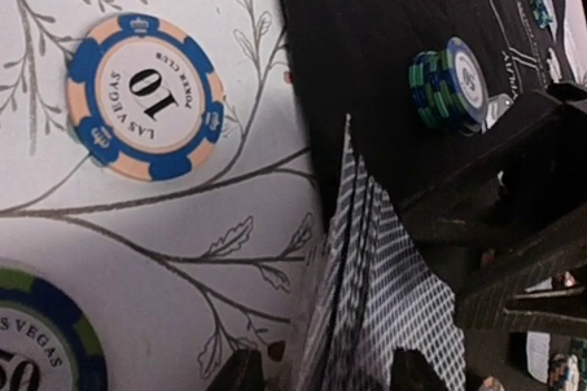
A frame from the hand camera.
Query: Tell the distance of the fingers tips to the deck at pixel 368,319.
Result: 2.5 cm in a straight line.
